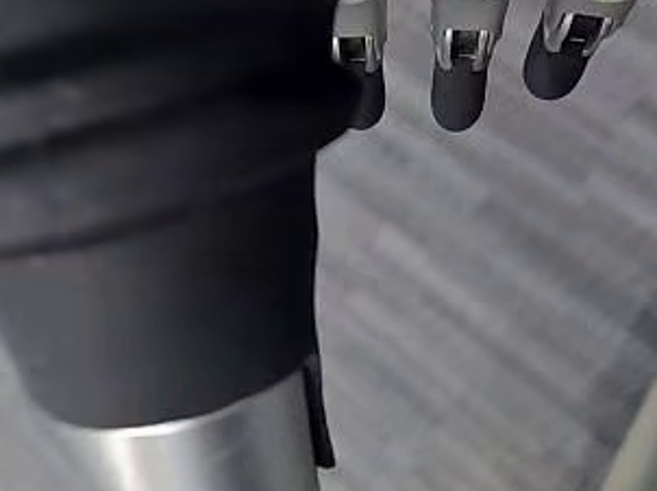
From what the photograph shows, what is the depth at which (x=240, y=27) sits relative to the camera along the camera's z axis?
59mm

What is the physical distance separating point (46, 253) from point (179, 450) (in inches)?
0.96

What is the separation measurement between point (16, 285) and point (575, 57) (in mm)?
163

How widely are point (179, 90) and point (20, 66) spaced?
0.012 meters

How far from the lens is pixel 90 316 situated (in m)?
0.064

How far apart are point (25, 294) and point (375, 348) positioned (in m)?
0.849

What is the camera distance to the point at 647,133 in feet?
2.121

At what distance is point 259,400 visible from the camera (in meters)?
0.070

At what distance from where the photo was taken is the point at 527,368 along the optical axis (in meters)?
0.772

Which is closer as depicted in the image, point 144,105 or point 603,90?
point 144,105

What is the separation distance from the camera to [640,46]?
2.077 feet

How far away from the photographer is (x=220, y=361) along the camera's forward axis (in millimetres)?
67

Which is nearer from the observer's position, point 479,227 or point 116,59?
point 116,59

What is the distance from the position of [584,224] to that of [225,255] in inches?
27.42

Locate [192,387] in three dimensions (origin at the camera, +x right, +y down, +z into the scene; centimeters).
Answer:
(-1.4, 1.5, 6.8)

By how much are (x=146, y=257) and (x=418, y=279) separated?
0.784 m

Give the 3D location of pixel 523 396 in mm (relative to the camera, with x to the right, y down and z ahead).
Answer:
(236, 184, 785)

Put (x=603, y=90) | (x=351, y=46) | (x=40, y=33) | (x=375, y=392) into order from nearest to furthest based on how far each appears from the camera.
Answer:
1. (x=40, y=33)
2. (x=351, y=46)
3. (x=603, y=90)
4. (x=375, y=392)

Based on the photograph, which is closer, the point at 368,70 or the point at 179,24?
the point at 179,24

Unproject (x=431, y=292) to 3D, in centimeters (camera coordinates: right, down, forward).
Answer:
(12.9, 5.9, 82.7)

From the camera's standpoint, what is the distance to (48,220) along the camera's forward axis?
6.0cm

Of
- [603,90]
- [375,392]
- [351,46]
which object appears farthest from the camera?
[375,392]

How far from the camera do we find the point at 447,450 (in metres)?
0.868
